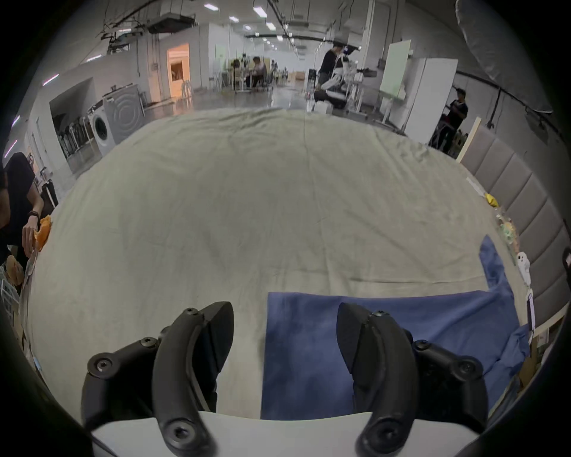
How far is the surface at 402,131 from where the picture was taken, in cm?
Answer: 244.6 centimeters, roughly.
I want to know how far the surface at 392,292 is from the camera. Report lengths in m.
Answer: Roughly 0.170 meters from the viewpoint.
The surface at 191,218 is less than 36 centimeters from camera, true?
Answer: yes
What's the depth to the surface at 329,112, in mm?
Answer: It's 2348 millimeters away.
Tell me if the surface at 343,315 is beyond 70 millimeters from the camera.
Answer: yes
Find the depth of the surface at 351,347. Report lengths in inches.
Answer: About 3.1 inches.
